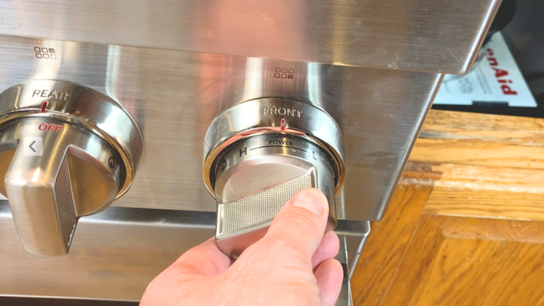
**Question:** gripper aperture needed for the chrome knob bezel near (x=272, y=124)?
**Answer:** Roughly 5.9 cm.

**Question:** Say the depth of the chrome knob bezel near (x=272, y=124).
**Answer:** About 24.8 cm.

